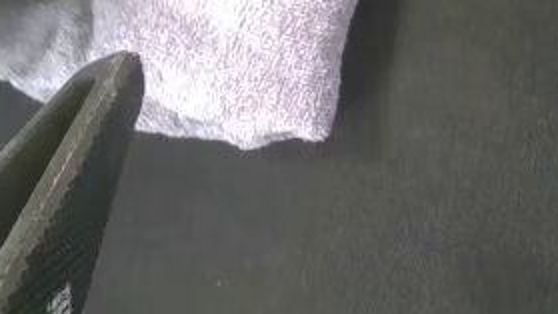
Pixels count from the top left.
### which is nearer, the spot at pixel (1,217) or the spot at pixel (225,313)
the spot at pixel (1,217)

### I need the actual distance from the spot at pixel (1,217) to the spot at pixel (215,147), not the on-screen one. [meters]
0.182 m

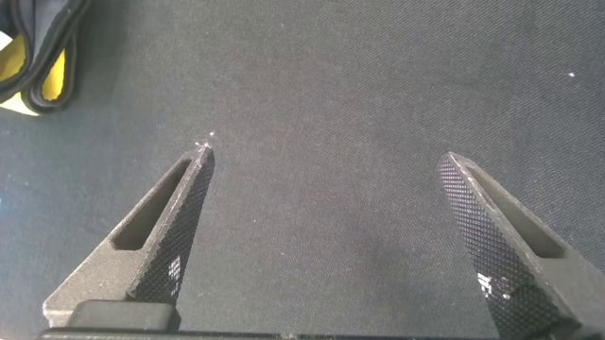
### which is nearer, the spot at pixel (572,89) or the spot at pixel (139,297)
the spot at pixel (139,297)

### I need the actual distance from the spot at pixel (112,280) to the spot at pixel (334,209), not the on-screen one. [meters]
0.179 m

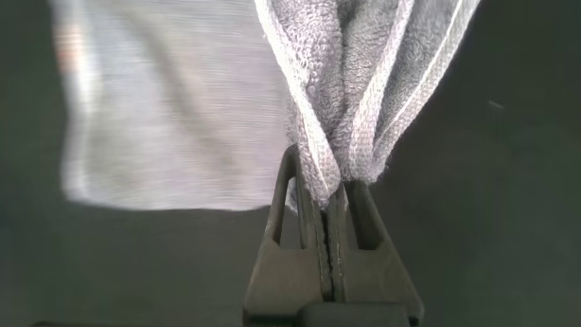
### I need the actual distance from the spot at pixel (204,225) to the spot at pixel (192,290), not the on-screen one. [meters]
0.050 m

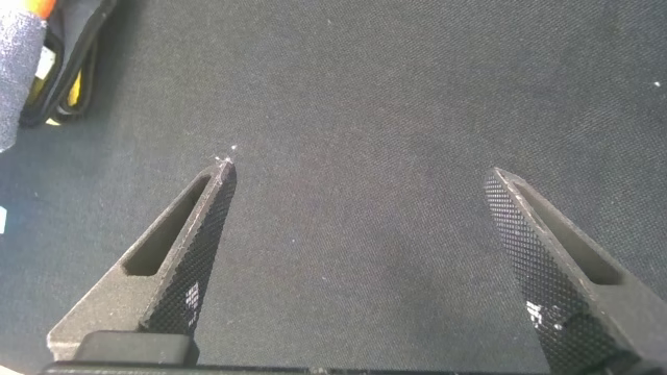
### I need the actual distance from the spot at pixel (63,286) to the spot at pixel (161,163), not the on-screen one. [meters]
0.155 m

